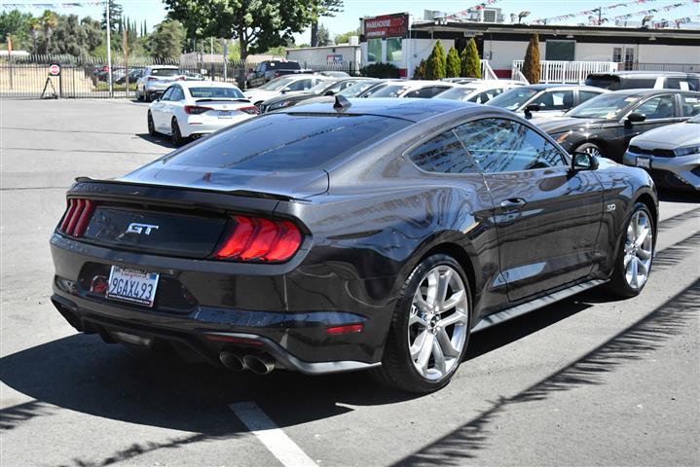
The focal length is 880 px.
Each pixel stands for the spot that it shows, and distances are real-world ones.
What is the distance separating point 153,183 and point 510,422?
2.21 m

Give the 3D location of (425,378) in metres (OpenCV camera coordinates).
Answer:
(0.41, 0.78, 4.71)

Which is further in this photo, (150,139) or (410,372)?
(150,139)

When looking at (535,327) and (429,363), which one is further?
(535,327)

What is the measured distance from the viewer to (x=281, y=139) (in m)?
5.26

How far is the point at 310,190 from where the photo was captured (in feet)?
14.4

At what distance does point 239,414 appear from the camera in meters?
4.52

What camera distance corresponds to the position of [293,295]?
4.09m

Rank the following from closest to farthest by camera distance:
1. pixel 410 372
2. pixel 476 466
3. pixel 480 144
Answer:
pixel 476 466, pixel 410 372, pixel 480 144

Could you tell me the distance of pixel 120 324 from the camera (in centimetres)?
441

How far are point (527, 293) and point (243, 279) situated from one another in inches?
86.8

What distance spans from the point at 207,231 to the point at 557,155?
2.97 metres

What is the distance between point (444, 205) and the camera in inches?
191

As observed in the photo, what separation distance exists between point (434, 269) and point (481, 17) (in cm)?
4578

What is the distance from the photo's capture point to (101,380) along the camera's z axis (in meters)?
5.04

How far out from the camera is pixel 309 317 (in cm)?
414

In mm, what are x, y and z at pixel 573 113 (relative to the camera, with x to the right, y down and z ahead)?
(3813, -2047, 14938)

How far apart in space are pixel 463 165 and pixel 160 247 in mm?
1921

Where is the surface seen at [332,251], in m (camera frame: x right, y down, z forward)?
(-0.08, 0.09, 4.18)

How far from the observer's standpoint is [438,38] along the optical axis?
156 ft

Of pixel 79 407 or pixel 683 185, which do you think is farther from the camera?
pixel 683 185

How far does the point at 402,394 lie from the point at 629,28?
164 feet

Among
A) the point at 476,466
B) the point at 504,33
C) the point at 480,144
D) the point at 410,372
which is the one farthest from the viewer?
the point at 504,33
